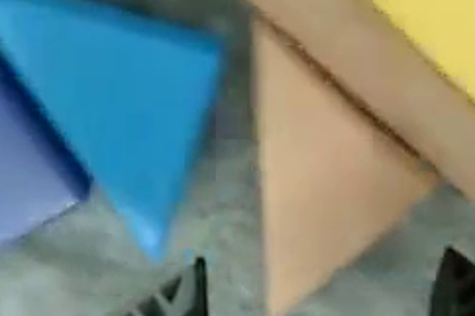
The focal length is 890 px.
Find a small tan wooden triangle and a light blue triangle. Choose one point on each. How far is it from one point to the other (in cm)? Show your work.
Small tan wooden triangle: pixel (342, 181), depth ≈ 12.2 cm
Light blue triangle: pixel (124, 83), depth ≈ 11.2 cm
Difference across the image ≈ 3.1 cm
Depth difference = 12.2 − 11.2 = 1.0 cm
Total distance = √(difference across the image² + depth difference²) = √(3.1² + 1.0²) = 3.3 cm
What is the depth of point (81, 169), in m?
0.119
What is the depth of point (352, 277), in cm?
13.6
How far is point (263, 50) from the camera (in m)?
0.112
